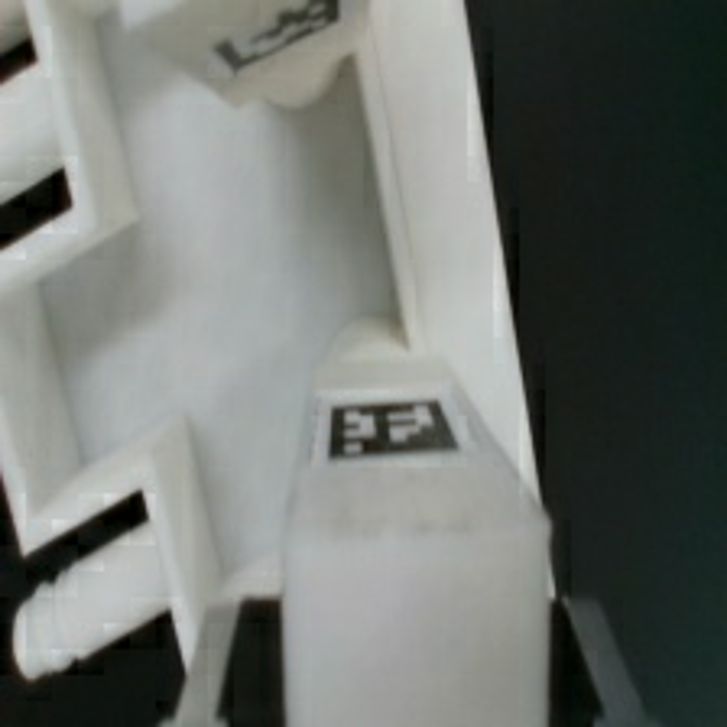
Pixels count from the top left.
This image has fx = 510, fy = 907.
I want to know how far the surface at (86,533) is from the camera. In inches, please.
~6.0 in
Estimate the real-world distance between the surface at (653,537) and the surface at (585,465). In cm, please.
~2.7 cm
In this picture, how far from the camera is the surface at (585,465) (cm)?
~15.8 cm
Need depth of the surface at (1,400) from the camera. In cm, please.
~12.3 cm
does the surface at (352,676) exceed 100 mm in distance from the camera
No
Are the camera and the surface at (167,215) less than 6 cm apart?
No
